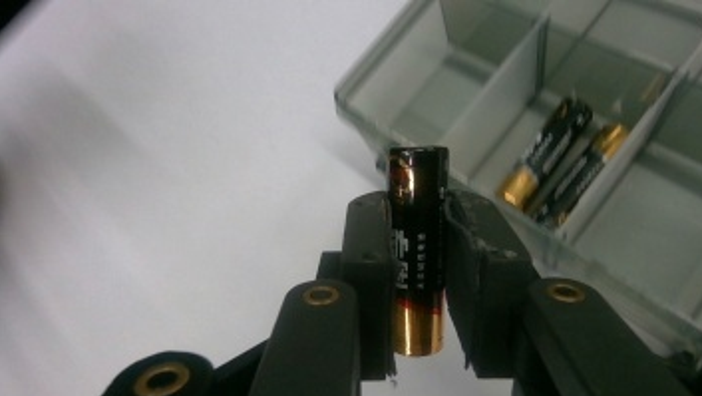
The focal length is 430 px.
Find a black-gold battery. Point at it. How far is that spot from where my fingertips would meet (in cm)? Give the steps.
Where the fingertips would meet: at (419, 263), depth: about 11.2 cm
Black-gold battery: at (416, 164), depth: about 8.3 cm
Forward = object depth - fingertip depth = 8.3 - 11.2 = -2.9 cm
Right of the fingertips: about -0.3 cm
Down from the fingertips: about -2.1 cm
Straight-line distance = sqrt(forward^2 + right^2 + down^2) = sqrt((-2.9)^2 + (-0.3)^2 + (-2.1)^2) = 3.6 cm
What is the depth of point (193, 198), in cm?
22.3
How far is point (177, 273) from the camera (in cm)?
21.1
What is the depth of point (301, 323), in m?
0.06
